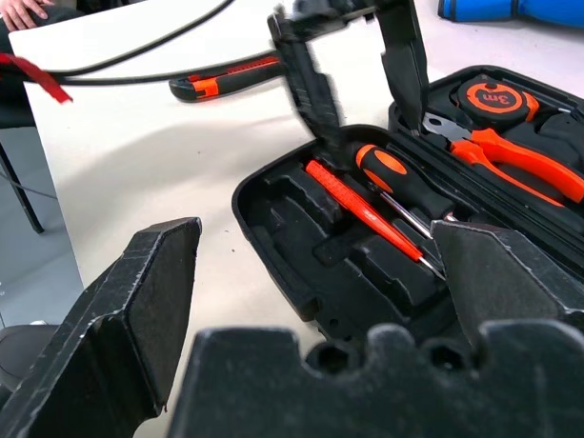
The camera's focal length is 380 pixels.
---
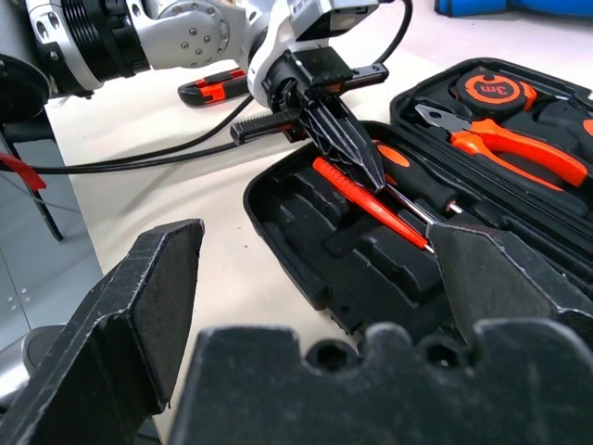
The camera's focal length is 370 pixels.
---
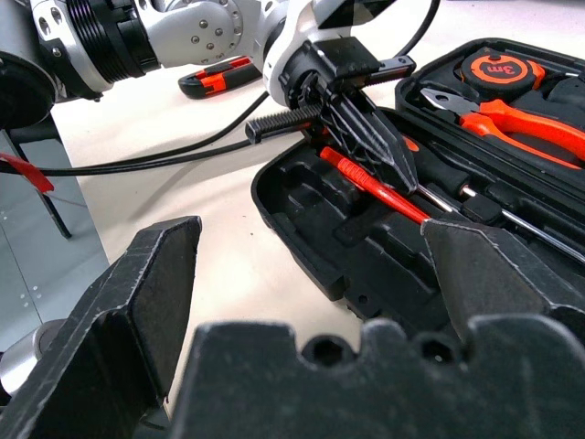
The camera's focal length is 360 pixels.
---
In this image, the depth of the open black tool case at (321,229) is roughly 244 mm.
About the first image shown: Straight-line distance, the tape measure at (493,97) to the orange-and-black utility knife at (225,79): 248 mm.
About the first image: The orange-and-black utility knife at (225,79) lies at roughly 384 mm from the camera.
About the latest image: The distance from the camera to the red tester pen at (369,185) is 242 mm.
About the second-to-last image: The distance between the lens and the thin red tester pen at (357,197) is 253 mm.
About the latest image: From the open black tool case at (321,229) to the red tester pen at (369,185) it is 43 mm.
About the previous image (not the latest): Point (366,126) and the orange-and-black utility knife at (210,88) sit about 182 mm from each other.
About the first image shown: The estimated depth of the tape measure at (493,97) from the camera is 312 mm.
